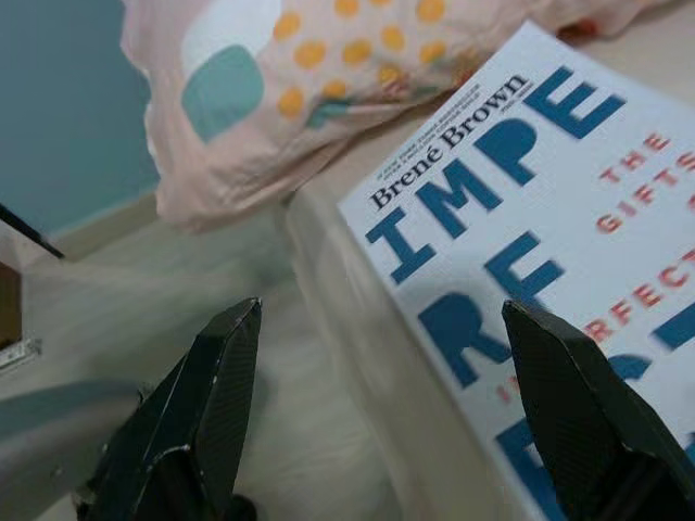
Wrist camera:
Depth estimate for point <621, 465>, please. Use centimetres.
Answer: Approx. 6.5 cm.
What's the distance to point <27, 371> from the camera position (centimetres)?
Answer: Approx. 78.7 cm.
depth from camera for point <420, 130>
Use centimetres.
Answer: Approx. 24.8 cm.
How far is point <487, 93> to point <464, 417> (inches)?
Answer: Approx. 6.5 in.
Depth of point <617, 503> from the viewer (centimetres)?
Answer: Approx. 6.7 cm.
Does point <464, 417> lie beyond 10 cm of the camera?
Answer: Yes.
